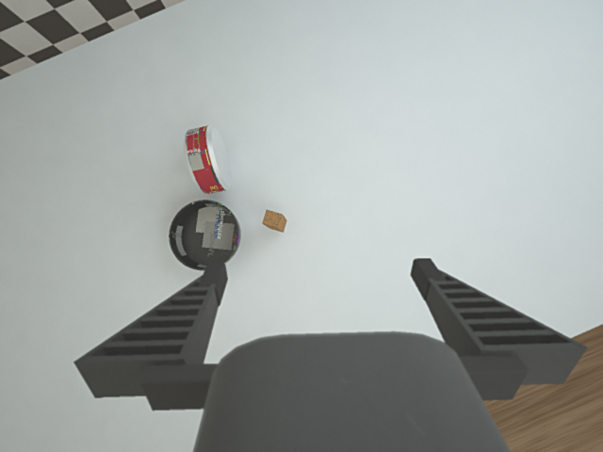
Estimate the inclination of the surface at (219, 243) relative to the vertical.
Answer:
90°.
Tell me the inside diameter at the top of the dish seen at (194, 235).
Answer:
9 cm.
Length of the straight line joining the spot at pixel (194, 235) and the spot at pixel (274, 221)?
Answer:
14 cm.
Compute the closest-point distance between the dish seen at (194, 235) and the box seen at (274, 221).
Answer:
4 cm.
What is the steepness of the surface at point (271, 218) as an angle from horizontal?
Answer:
0°.
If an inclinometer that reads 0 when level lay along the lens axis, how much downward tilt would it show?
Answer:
84°.
